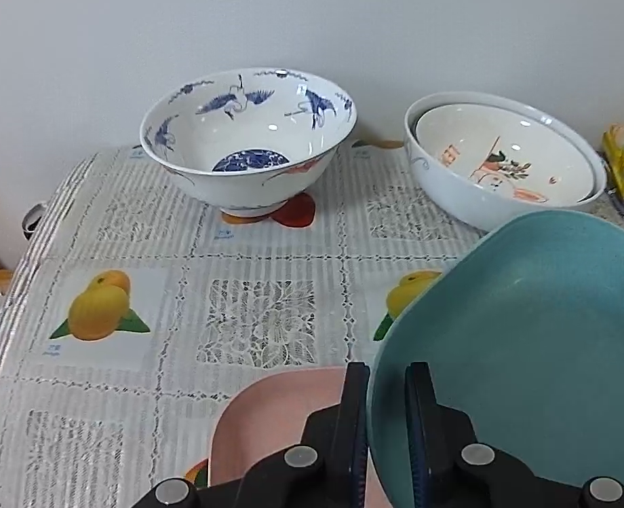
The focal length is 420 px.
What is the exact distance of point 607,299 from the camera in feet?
0.46

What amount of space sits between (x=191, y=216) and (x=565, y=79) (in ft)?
1.44

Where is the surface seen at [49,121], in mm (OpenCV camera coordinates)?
(-325, -159, 417)

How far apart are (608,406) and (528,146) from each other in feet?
1.14

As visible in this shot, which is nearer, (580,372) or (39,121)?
(580,372)

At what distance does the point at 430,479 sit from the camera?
0.07m

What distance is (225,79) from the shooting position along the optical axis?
381mm

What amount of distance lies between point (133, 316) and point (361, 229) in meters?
0.20

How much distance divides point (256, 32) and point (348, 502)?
0.41 metres

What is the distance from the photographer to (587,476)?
10.6 cm

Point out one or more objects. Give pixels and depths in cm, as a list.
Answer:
- blue-and-white crane bowl [250,136]: 39.9 cm
- pink plate [284,408]: 22.7 cm
- teal plate [569,374]: 12.8 cm

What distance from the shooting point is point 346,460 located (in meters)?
0.08

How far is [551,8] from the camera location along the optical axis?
341 mm

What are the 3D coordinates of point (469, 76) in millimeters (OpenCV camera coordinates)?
(165, -197, 405)

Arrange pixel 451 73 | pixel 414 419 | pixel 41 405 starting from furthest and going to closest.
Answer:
pixel 451 73
pixel 41 405
pixel 414 419

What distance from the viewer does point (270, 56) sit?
392 mm

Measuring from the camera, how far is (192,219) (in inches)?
14.06

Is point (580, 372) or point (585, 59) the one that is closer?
point (580, 372)
